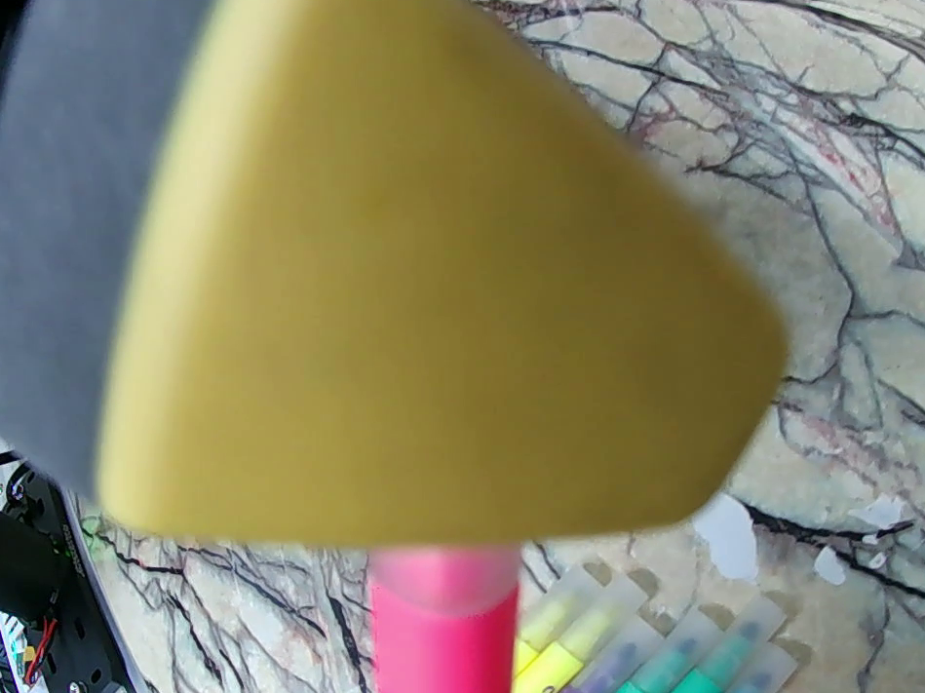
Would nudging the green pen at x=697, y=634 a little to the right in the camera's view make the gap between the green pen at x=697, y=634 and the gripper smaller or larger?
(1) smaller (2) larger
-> (2) larger
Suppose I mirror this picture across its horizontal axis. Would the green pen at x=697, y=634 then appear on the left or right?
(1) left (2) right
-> (2) right
